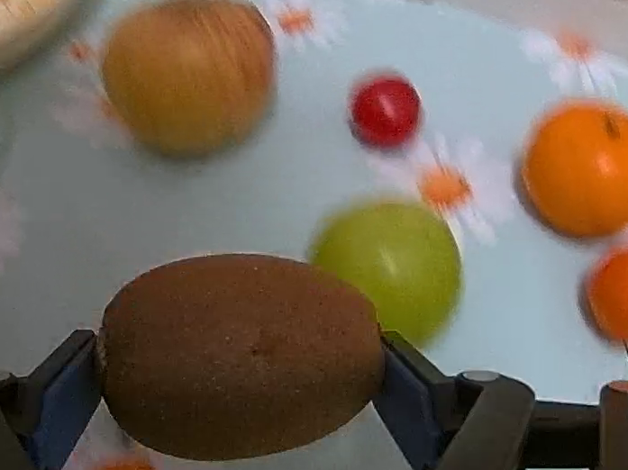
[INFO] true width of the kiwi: 5.4 cm.
